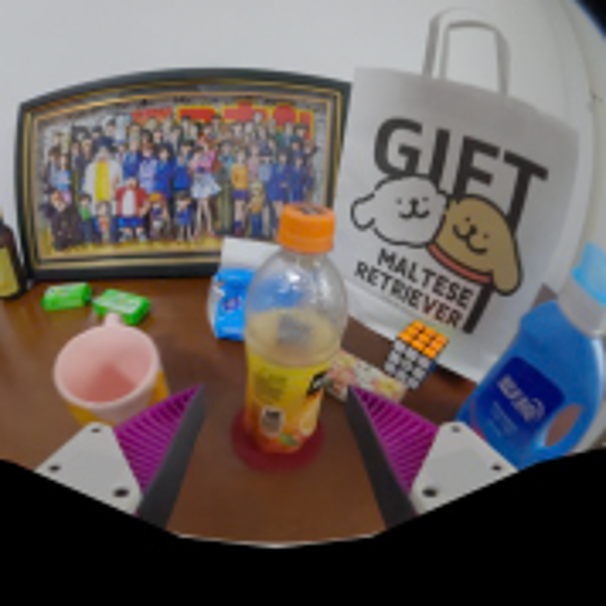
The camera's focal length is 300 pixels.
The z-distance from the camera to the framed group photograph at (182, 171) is 16.3 inches.
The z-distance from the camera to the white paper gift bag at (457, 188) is 11.2 inches.
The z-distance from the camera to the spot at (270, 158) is 17.7 inches.
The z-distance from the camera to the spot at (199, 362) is 13.3 inches.
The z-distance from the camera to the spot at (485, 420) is 9.4 inches.
